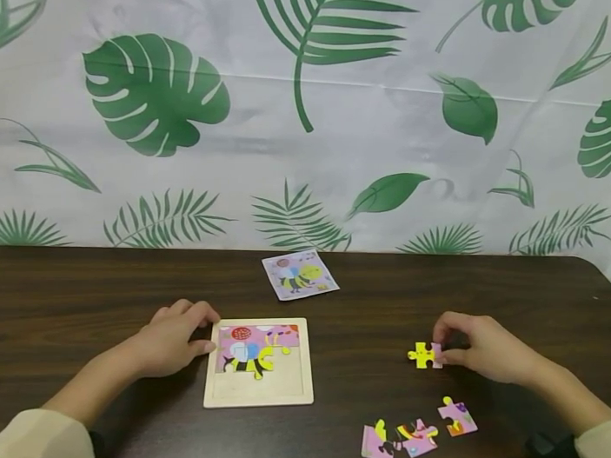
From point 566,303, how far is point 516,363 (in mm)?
264

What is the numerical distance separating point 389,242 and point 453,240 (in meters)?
0.101

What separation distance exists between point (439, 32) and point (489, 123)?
14.2cm

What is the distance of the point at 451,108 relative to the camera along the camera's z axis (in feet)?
1.574

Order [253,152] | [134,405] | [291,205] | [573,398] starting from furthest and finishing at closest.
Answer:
[291,205] > [253,152] > [134,405] > [573,398]

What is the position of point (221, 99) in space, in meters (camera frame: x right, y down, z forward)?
(-0.091, -0.156, 0.446)

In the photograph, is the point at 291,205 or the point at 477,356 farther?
the point at 291,205

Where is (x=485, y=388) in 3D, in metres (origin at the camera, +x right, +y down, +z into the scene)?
(0.202, 0.199, 0.469)

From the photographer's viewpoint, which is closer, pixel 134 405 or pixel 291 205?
pixel 134 405

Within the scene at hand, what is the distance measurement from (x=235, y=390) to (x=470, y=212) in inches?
16.01

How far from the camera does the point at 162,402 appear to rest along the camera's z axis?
418mm

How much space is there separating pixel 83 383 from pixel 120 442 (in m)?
0.101

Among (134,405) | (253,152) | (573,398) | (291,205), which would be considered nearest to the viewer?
(573,398)

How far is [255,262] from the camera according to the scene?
22.89 inches

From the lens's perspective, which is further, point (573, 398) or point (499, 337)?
point (499, 337)

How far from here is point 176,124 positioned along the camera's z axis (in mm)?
462

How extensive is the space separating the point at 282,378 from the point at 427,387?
159mm

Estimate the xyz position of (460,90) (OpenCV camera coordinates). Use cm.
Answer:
(17.9, -17.8, 46.6)

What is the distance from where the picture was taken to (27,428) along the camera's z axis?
27.8 centimetres

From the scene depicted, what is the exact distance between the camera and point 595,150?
0.557 metres

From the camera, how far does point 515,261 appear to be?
26.01 inches

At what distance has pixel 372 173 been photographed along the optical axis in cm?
53.2

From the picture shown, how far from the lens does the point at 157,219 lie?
1.815 ft
